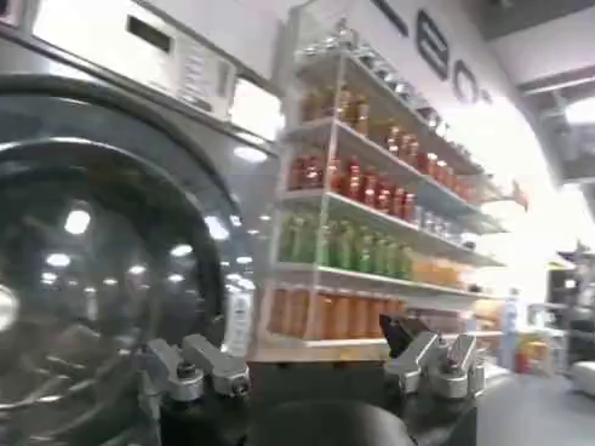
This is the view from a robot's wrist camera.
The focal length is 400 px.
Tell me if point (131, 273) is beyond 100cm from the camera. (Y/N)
N
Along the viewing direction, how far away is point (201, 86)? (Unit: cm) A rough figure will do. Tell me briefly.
Maybe 63cm.
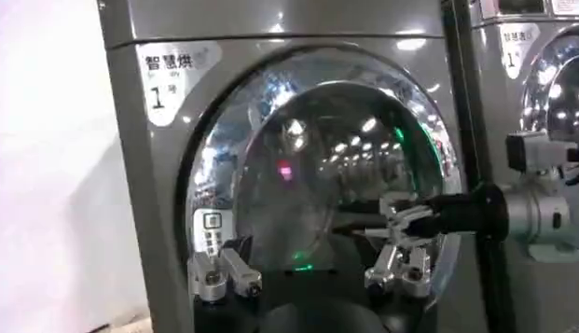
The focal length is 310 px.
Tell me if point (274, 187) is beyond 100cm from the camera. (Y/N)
N
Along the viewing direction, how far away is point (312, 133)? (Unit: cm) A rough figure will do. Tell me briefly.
Maybe 54cm.
